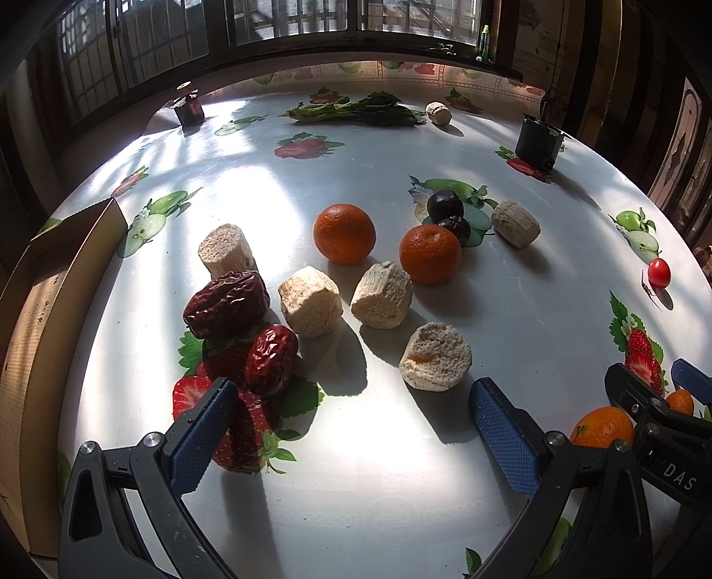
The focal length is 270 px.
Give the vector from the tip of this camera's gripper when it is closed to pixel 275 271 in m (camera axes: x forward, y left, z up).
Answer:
(0.020, 0.045, 0.051)

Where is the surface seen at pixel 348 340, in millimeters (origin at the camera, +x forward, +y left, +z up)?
(126, 3, -19)

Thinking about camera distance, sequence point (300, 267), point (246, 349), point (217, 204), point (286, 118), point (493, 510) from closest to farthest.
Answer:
point (493, 510) < point (246, 349) < point (300, 267) < point (217, 204) < point (286, 118)

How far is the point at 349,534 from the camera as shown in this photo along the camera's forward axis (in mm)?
75

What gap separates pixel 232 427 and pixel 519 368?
136mm

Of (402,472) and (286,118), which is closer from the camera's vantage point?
(402,472)

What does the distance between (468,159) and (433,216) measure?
0.466ft

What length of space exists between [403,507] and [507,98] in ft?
2.156

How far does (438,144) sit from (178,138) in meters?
0.434

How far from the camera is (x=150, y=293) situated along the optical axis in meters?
0.143

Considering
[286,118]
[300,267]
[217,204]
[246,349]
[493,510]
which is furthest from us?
[286,118]

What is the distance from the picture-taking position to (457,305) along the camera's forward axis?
13.7 centimetres

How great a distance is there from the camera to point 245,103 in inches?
17.34

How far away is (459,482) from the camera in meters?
0.086

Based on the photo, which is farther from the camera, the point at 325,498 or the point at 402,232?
the point at 402,232

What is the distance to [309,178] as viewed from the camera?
0.696 ft

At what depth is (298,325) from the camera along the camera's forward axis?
0.373ft

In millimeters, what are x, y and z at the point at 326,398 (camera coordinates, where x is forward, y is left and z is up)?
(110, 12, -42)

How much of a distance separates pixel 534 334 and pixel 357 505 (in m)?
0.121

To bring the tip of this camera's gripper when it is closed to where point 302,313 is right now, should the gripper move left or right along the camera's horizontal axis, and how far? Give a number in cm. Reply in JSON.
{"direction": "left", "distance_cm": 2.1}

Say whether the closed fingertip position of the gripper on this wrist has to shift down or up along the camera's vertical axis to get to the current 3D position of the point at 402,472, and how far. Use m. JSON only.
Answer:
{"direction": "down", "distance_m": 0.033}

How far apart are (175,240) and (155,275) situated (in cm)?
3.5

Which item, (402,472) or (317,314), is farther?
(317,314)

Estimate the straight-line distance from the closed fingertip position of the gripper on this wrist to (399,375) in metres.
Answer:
0.025

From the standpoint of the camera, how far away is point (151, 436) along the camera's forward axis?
62mm

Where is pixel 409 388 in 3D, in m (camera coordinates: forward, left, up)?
(0.112, -0.023, -0.038)

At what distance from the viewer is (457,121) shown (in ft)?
1.110
